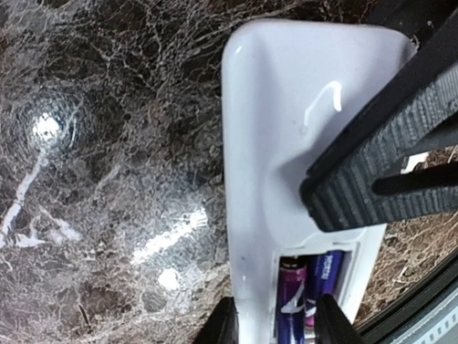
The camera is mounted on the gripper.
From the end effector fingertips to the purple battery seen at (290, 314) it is 0.2 inches.
